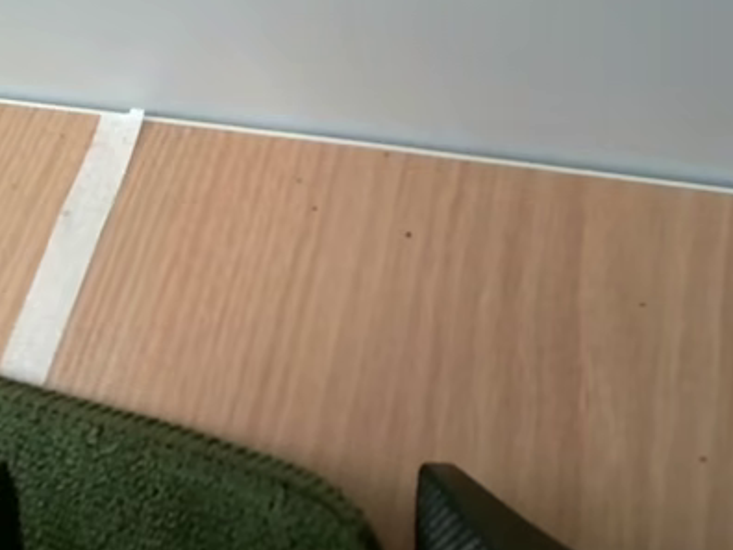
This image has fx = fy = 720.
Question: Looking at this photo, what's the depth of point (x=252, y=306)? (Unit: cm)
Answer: I'd estimate 14.5 cm.

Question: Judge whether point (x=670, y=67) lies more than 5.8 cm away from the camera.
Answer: Yes.

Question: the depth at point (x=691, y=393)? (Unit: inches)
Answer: It's roughly 5.1 in from the lens.

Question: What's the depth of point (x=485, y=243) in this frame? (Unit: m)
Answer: The depth is 0.144 m.

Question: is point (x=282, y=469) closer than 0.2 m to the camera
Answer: Yes.

